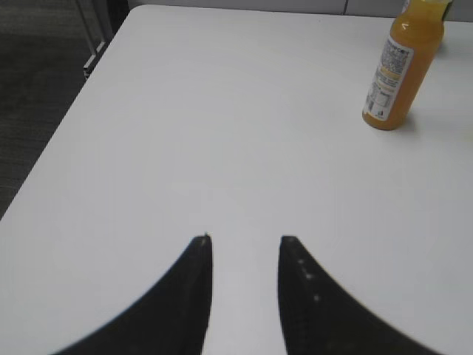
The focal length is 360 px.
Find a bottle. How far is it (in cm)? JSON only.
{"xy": [416, 35], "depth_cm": 37.5}
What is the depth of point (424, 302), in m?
0.334
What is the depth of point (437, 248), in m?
0.367
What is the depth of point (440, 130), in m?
0.469
